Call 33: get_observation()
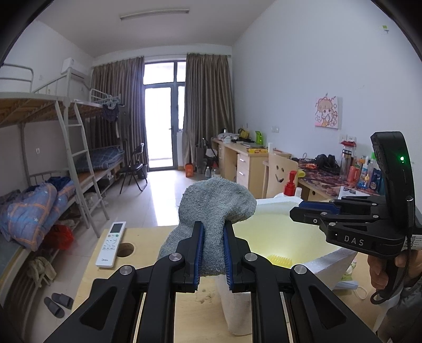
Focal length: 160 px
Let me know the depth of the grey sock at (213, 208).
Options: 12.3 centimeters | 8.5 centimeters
12.3 centimeters
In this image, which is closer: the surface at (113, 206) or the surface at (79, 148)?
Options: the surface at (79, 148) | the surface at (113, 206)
the surface at (113, 206)
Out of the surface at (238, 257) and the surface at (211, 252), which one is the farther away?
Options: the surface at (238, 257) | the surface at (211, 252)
the surface at (211, 252)
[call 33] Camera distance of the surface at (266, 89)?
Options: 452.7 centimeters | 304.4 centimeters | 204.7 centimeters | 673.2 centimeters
204.7 centimeters
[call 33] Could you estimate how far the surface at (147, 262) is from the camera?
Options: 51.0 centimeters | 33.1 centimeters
33.1 centimeters
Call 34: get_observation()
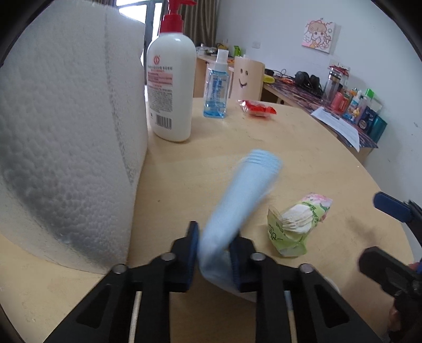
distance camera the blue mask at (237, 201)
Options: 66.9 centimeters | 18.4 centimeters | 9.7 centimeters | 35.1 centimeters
9.7 centimeters
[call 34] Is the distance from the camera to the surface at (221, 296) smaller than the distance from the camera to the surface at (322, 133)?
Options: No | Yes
Yes
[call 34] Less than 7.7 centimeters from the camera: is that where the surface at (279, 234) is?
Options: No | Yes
No
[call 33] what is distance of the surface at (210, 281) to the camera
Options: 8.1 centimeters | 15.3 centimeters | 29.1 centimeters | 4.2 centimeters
29.1 centimeters
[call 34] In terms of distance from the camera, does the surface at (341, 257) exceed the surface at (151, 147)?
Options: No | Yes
No
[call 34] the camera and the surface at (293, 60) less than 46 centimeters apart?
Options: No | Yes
No
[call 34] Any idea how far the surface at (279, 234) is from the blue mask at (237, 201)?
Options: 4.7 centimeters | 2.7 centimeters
4.7 centimeters
